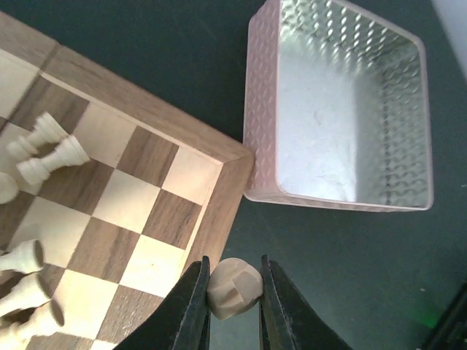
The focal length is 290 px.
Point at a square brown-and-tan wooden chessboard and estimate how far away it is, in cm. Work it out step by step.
Position in the image: (120, 222)
Edges: (17, 181), (246, 181)
Span in the image = 246 − 17 = 229 px
True span ≈ 13.6 cm
Depth = focal length × true span ÷ span in the image = 290 × 13.6 ÷ 229 = 17.2 cm
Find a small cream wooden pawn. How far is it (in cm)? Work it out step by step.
Position in the image: (68, 153)
Edges: (24, 177), (81, 147)
Span in the image = √((81 − 24)² + (177 − 147)²) = 64 px
True span ≈ 3.2 cm
Depth = focal length × true span ÷ span in the image = 290 × 3.2 ÷ 64 = 14.5 cm
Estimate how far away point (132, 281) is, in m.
0.168
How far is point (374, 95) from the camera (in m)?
0.316
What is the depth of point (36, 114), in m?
0.157
